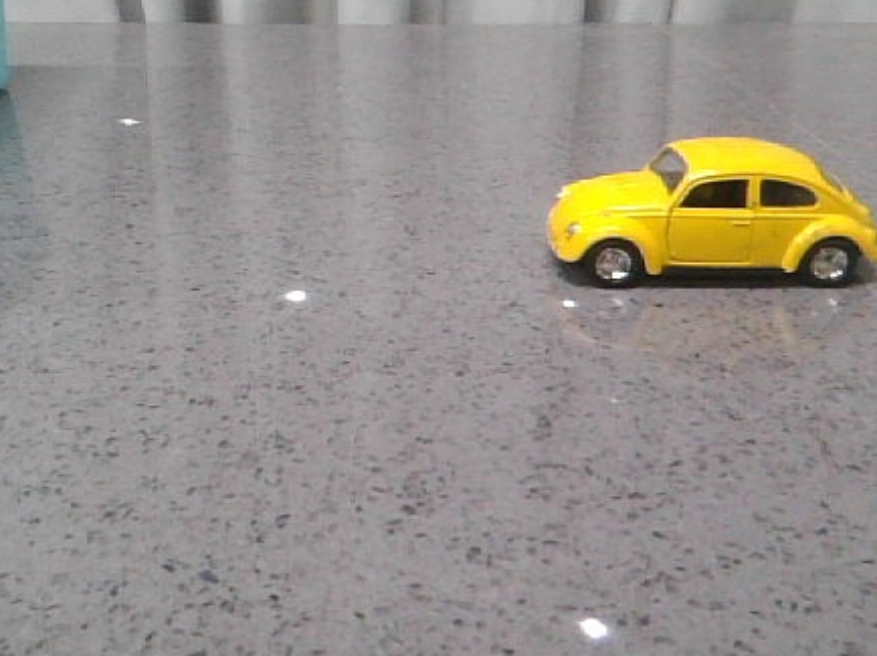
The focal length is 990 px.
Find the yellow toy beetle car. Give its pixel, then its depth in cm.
(700, 202), 31.2 cm
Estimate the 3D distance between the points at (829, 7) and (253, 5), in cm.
45.9
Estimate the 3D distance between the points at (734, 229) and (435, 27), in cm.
55.9
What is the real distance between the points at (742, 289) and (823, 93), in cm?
58.4
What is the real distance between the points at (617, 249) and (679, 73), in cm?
50.1
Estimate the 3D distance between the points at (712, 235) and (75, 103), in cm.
58.2
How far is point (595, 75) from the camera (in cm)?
80.3
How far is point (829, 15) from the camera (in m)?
0.800
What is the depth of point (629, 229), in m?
0.315
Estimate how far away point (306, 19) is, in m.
0.847
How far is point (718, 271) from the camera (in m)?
0.318
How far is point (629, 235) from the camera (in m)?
0.314
